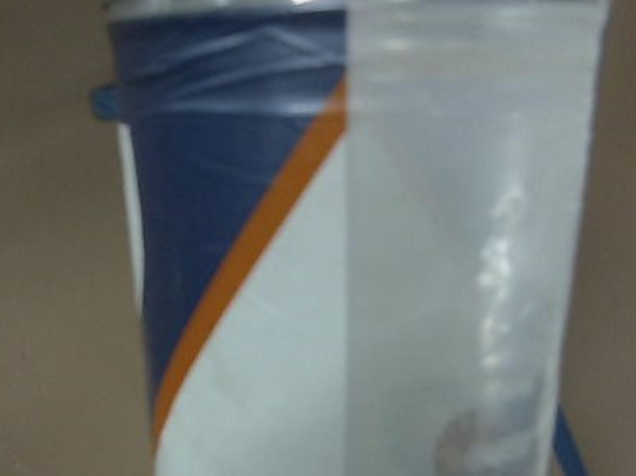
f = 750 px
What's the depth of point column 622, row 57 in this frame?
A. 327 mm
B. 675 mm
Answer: A
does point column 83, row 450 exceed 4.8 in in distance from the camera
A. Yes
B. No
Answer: A
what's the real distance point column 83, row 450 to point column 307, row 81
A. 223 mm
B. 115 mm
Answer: A
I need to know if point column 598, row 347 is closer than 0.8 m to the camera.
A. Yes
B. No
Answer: A
